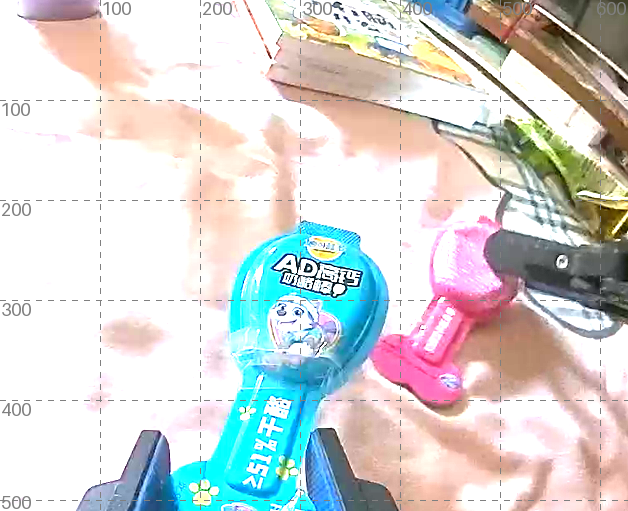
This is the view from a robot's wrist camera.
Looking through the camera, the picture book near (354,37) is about 311 mm away.
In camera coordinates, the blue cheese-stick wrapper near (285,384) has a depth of 120 mm.
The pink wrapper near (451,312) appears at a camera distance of 191 mm.
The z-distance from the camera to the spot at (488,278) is 199 mm.
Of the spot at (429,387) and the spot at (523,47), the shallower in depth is the spot at (429,387).
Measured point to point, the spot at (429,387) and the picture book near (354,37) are 238 mm apart.
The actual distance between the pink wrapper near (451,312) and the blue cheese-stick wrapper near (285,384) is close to 95 mm.
